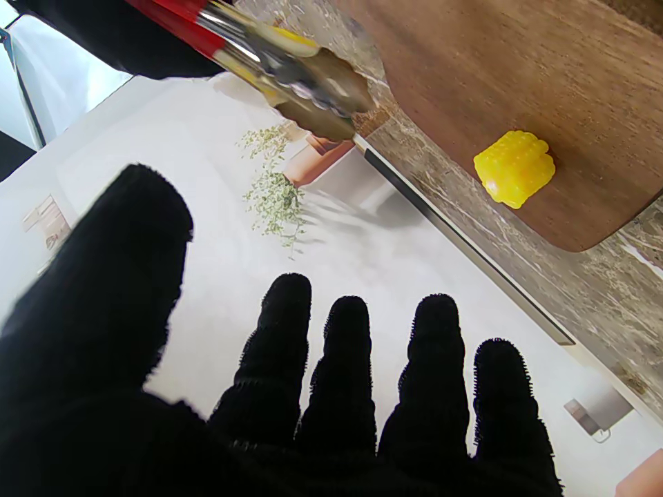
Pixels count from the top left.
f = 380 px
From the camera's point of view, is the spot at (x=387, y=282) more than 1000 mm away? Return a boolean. false
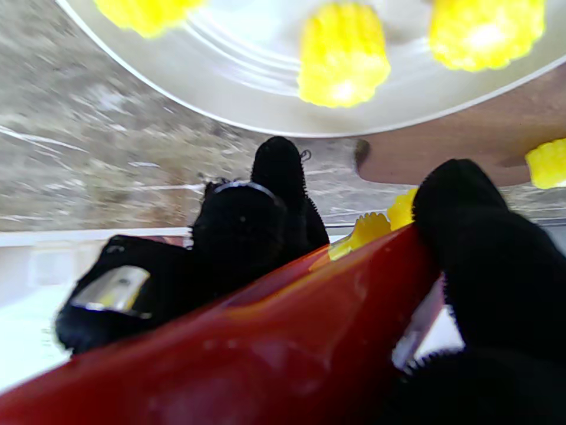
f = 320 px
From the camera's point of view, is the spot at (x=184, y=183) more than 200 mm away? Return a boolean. true
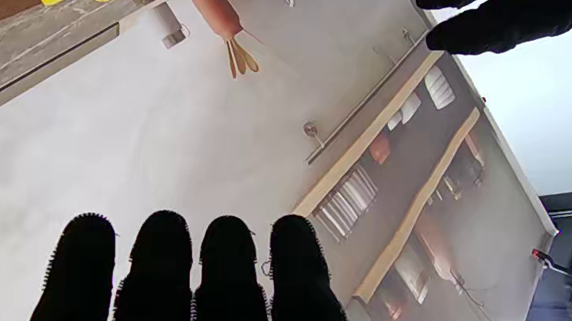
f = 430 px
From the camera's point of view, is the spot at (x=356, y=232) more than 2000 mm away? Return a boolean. false
